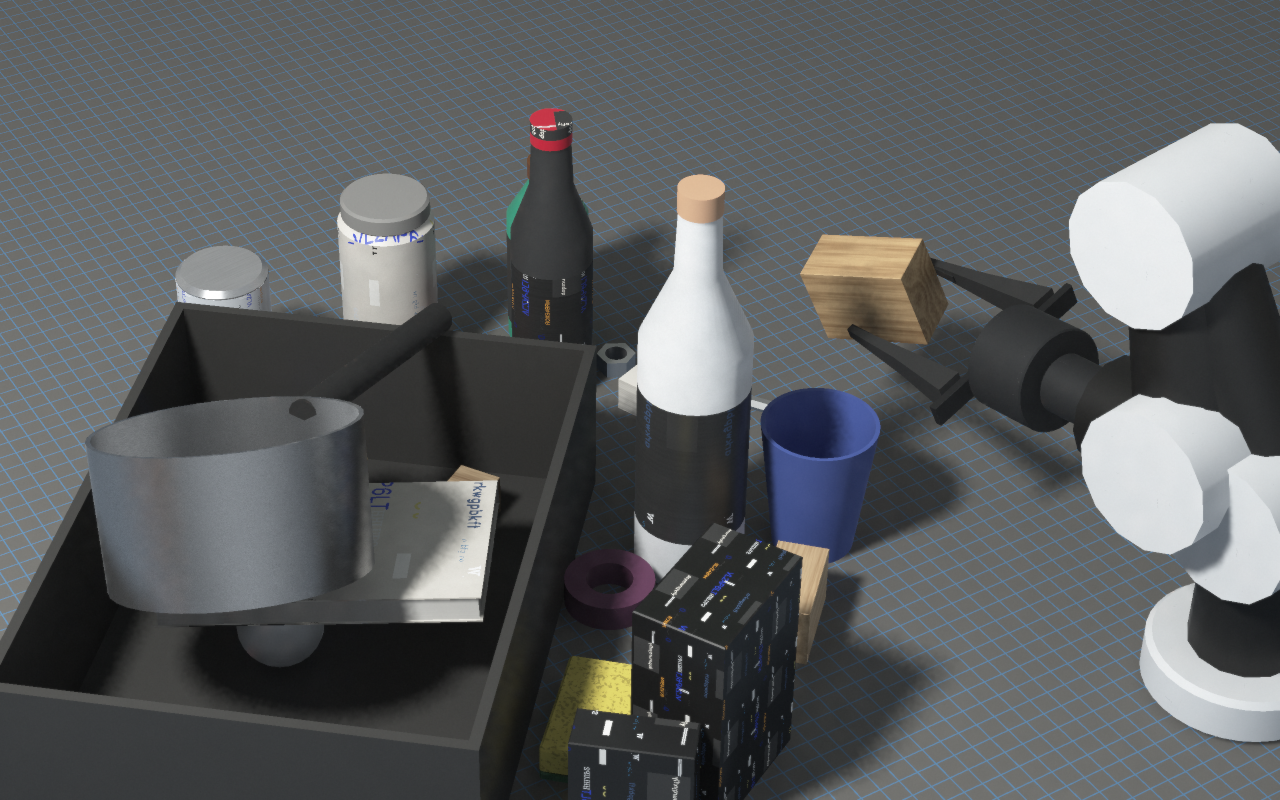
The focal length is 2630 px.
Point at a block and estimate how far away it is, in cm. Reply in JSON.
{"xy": [875, 287], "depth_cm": 183.3}
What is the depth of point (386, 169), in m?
2.222
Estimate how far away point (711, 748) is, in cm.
157.7
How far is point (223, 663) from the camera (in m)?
1.730
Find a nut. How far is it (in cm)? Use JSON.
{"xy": [615, 359], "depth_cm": 200.8}
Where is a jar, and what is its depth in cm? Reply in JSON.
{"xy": [386, 249], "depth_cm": 189.1}
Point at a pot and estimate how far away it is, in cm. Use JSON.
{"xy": [245, 499], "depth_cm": 154.1}
